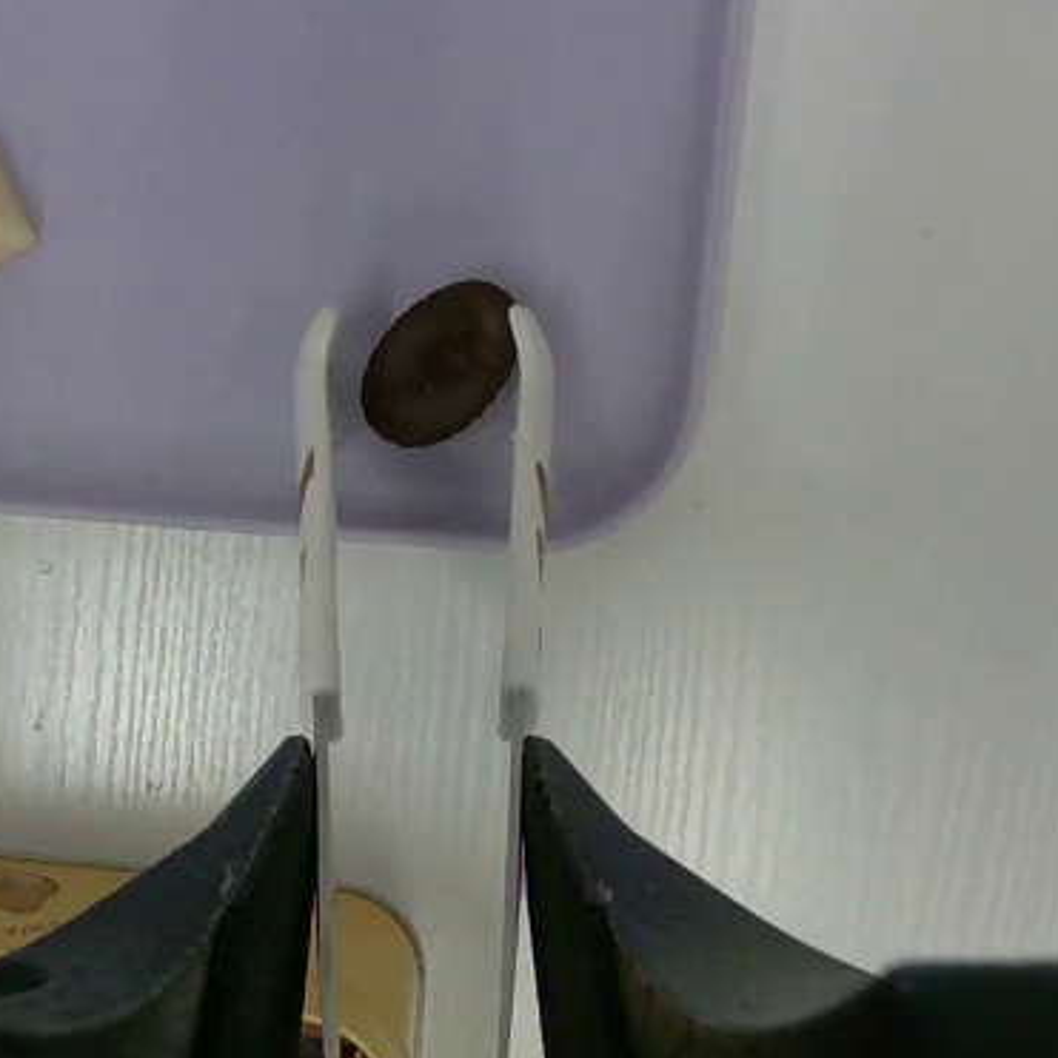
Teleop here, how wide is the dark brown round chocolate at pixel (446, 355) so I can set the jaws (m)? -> 0.025
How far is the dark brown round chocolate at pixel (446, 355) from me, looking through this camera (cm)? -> 21.7
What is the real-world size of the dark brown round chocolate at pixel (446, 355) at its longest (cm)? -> 3.8
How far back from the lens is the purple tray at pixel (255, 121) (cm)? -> 23.1
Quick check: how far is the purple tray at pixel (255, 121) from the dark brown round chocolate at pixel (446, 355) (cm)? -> 6.7
